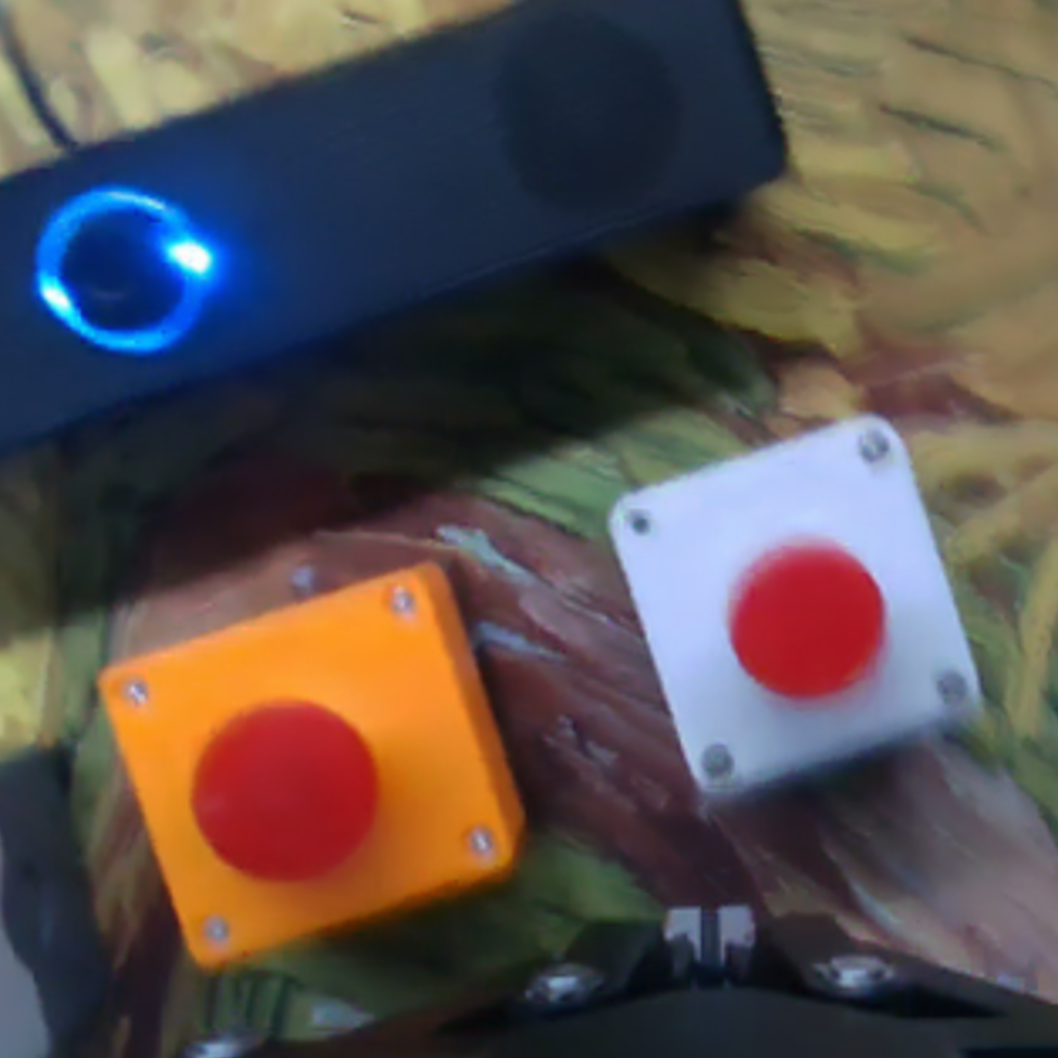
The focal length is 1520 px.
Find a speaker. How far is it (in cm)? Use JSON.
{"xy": [561, 126], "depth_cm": 34.7}
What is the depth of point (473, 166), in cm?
34.7
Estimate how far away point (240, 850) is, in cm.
32.2
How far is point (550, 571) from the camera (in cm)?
40.9
